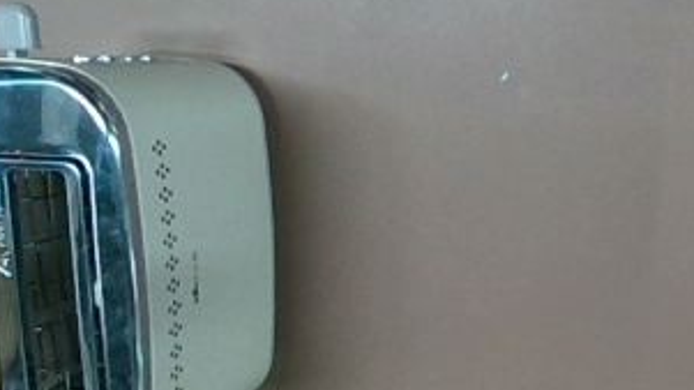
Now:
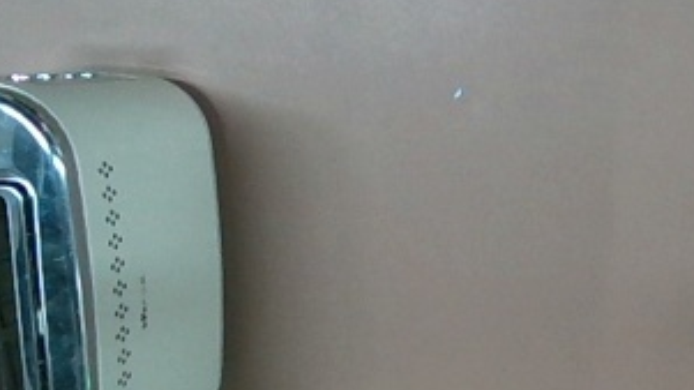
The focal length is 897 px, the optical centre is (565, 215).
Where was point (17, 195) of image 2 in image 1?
[75, 171]
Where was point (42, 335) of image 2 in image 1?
[98, 307]
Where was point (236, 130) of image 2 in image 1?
[289, 113]
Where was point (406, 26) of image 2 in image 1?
[454, 9]
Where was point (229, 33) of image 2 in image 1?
[282, 18]
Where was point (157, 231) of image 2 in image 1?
[210, 209]
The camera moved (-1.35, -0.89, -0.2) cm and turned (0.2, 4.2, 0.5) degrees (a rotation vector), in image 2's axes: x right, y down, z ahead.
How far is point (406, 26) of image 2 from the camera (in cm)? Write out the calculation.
Same point in image 1: (454, 9)
Lens distortion: small
Corrected for the turn = (454, 9) rotated by (-0.2, -4.2, -0.5) degrees = (385, 11)
Shift in x = 385 - 406 = -21 px
Pixels from centre = 385 - 565 = -180 px
Depth = (focal length * move right - pixels from centre * move ahead) / shift = (897 * (-1.35) - (-180) * (-0.2)) / (-21) = (-1210.95 - 36) / (-21) = -1246.95 / (-21) = 59.4 cm
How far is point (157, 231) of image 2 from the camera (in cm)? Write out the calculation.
Same point in image 1: (210, 209)
Lens distortion: small
Corrected for the turn = (210, 209) rotated by (-0.2, -4.2, -0.5) degrees = (132, 215)
Shift in x = 132 - 157 = -25 px
Pixels from centre = 132 - 565 = -433 px
Depth = (focal length * move right - pixels from centre * move ahead) / shift = (897 * (-1.35) - (-433) * (-0.2)) / (-25) = (-1210.95 - 86.6) / (-25) = -1297.55 / (-25) = 51.9 cm
